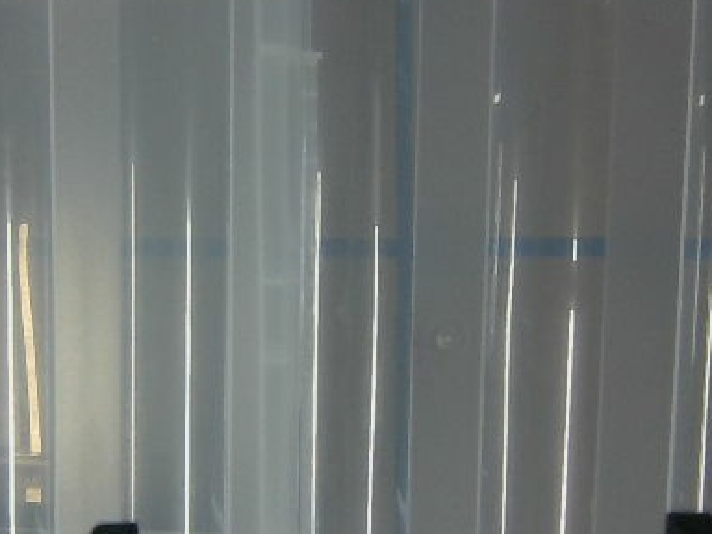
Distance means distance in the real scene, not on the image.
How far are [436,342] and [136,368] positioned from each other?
0.540 ft

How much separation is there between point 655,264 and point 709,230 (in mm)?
32

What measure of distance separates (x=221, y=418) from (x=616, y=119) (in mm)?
263

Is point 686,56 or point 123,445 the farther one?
point 123,445

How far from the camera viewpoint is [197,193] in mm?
459

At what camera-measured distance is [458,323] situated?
1.524 ft

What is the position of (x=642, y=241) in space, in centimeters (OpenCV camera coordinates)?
(15.0, -1.3, 45.5)

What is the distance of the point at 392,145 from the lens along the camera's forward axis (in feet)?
1.49

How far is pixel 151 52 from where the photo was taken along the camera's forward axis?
45.0 centimetres

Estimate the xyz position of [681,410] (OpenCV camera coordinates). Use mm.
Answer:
(172, 76, 466)

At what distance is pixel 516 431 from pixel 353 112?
19.2cm

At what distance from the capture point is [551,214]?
0.46 meters

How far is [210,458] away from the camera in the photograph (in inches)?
18.84

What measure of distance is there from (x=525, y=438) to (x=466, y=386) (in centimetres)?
4.2

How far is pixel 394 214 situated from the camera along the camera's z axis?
45.8 cm

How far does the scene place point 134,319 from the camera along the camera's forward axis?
0.47m

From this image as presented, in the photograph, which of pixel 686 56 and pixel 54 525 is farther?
pixel 54 525

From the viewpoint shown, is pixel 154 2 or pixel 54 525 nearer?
pixel 154 2

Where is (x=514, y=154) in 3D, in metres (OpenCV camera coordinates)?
(0.083, -0.059, 0.451)

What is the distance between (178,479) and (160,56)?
231 millimetres

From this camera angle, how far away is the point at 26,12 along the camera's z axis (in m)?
0.45
